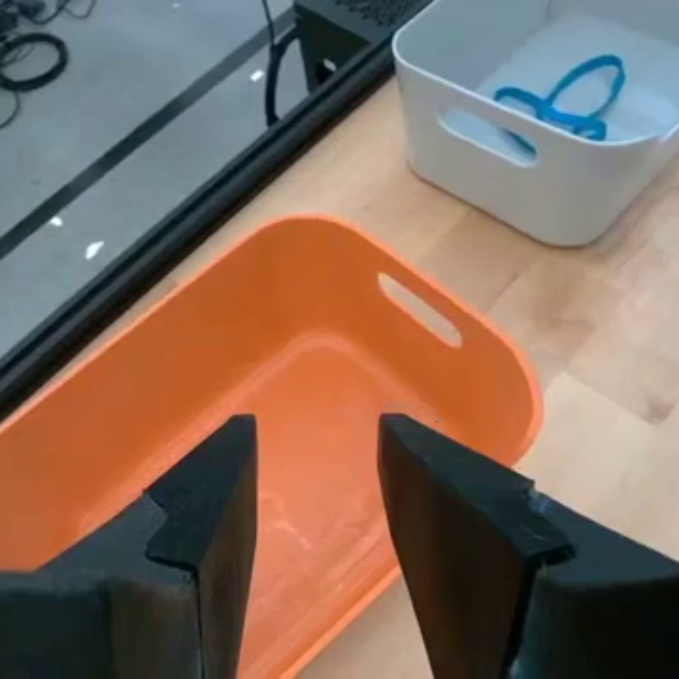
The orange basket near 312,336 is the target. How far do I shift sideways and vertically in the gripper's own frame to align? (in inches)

Go 0.7in right and 2.0in down.

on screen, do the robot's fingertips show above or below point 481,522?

In the frame, the robot's fingertips are above point 481,522.

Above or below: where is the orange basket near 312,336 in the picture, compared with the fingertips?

The orange basket near 312,336 appears above the fingertips in the picture.

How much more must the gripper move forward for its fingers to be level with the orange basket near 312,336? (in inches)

The orange basket near 312,336 is 8.3in ahead.

